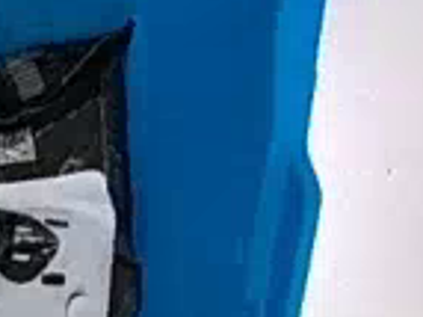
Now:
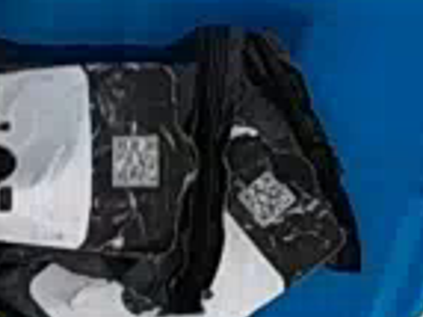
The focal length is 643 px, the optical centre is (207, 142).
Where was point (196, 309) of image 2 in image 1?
moved
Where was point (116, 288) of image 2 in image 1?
moved
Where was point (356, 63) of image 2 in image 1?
out of view
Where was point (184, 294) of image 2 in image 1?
moved
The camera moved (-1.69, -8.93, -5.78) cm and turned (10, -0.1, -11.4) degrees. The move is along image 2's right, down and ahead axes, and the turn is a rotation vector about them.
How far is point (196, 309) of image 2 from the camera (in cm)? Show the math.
Match in image 1: it moved, so can't triangulate
Depth by eye ≈ 18.9 cm
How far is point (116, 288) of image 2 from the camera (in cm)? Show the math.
Match in image 1: it moved, so can't triangulate
Depth by eye ≈ 18.4 cm
